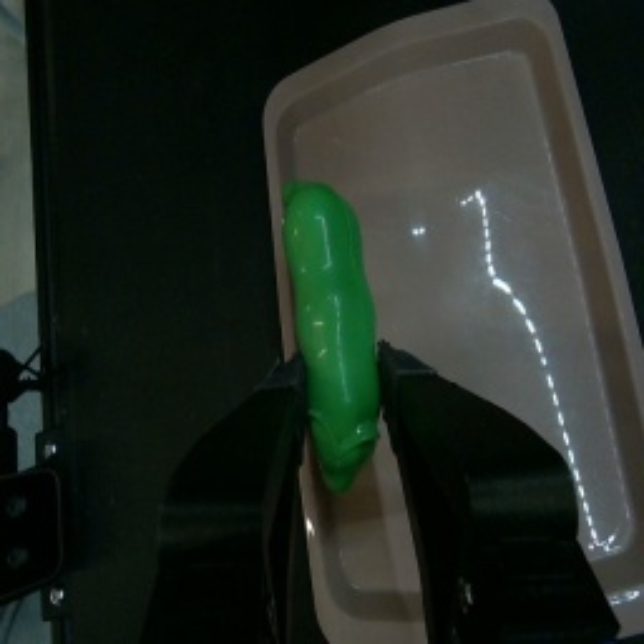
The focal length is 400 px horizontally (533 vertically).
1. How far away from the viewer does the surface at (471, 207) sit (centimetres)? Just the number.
17.2
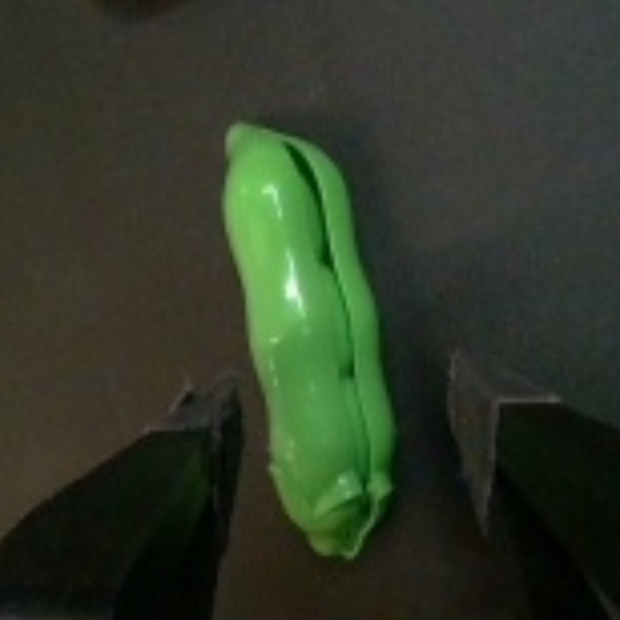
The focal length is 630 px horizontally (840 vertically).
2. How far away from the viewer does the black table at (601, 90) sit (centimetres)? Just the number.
14.2
